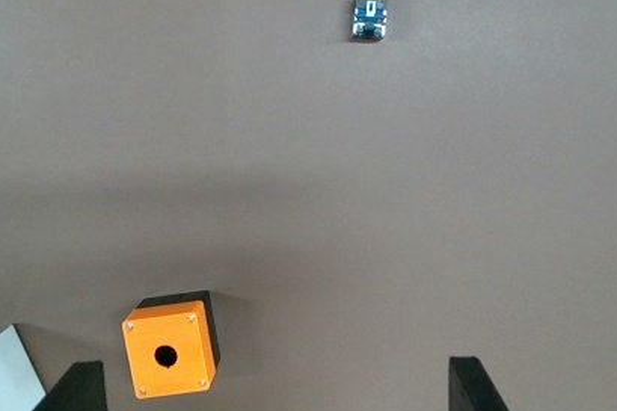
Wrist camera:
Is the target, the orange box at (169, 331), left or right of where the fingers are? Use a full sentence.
The side of the gripper that the orange box at (169, 331) is on is the left.
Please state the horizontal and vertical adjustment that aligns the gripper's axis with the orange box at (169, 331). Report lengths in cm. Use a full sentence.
The sideways and vertical offset from the gripper's axis to the orange box at (169, 331) is 12.3 centimetres to the left and 14.8 centimetres down.
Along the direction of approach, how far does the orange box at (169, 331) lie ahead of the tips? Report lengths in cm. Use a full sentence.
The forward offset of the orange box at (169, 331) from the gripper's fingertips along the gripper's axis is 36.8 centimetres.
